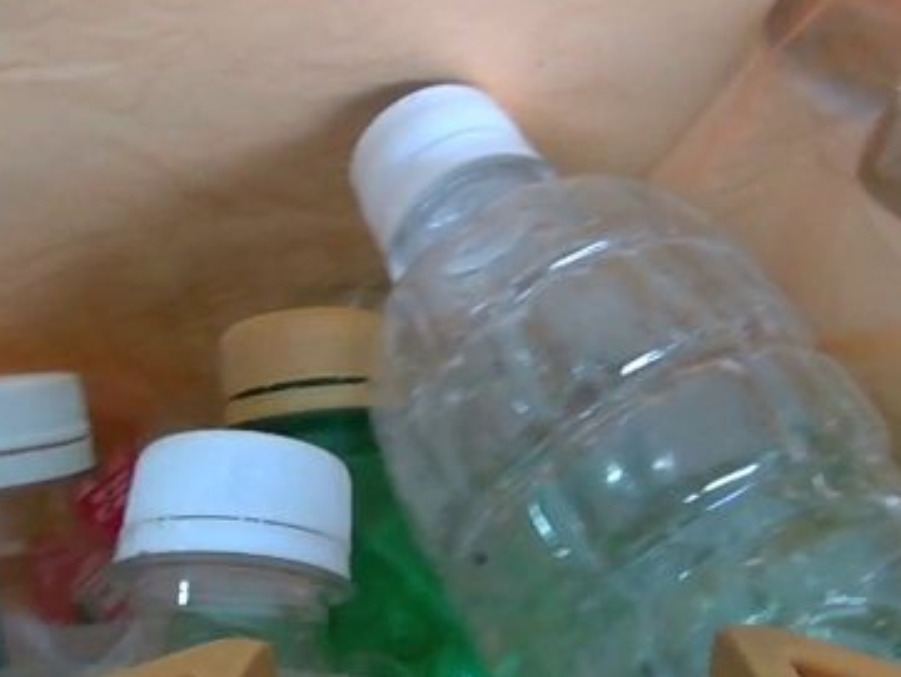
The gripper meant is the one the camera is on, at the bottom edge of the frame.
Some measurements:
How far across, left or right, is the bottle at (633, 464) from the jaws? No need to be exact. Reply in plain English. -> About 16 mm to the right.
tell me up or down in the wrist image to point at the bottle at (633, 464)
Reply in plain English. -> Up from the camera's view.
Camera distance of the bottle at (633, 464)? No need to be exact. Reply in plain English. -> The depth is 104 mm.
